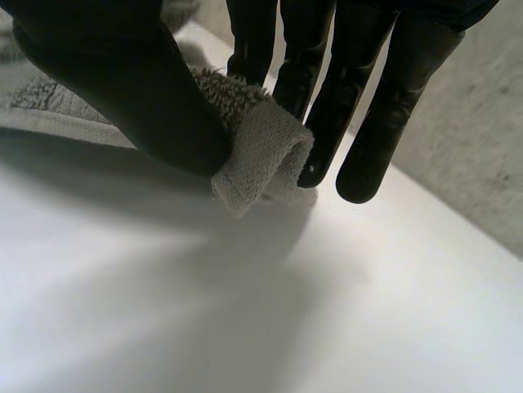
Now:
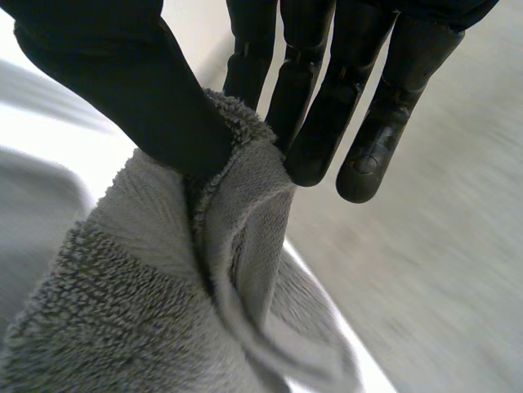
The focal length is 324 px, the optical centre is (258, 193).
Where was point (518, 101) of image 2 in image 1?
out of view
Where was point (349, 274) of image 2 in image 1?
[426, 140]
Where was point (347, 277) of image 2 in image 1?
[425, 144]
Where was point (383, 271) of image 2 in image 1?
[472, 120]
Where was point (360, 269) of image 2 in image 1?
[440, 129]
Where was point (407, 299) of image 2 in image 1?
[515, 144]
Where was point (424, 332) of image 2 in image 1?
out of view
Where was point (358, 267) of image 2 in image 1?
[436, 127]
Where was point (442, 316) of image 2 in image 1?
out of view
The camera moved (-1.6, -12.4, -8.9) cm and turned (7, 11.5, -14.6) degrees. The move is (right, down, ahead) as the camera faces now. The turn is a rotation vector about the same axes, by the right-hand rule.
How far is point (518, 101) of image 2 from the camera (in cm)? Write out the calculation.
Same point in image 1: out of view, so can't triangulate
Estimated depth ~ 54.0 cm
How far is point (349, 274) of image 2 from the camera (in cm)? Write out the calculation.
Same point in image 1: (426, 140)
Lens distortion: small
Without the rotation = (426, 140) rotated by (-7, -11.5, 14.6) degrees = (353, 215)
Disparity in y = 215 - 274 = -59 px
Pixels from centre = 215 - 193 = 22 px
Depth = (focal length * move down - pixels from centre * move ahead) / disparity = (324 * (-12.4) - 22 * (-8.9)) / (-59) = (-4017.6 - (-195.8)) / (-59) = -3821.8 / (-59) = 64.8 cm
